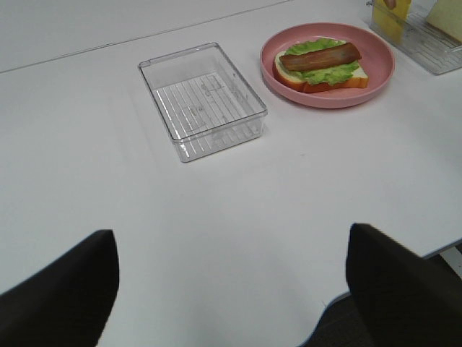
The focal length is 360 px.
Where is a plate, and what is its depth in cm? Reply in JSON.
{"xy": [377, 61], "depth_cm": 58.2}
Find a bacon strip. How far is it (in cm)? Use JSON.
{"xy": [345, 53], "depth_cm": 56.4}
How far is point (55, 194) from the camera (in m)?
0.450
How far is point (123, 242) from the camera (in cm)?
40.1
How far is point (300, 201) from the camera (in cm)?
42.7
